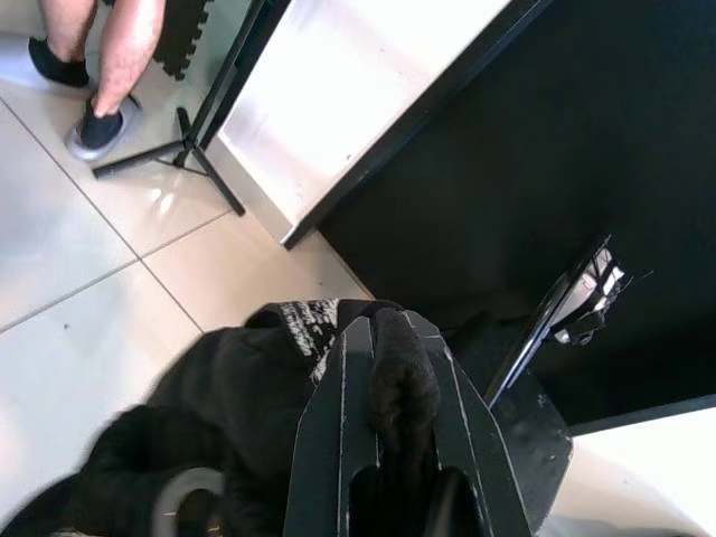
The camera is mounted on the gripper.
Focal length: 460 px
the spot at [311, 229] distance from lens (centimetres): 121.6
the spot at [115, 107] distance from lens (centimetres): 94.3
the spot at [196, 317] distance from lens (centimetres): 96.7
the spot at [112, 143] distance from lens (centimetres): 97.9
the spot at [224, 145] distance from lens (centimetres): 118.5
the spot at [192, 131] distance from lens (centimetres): 107.5
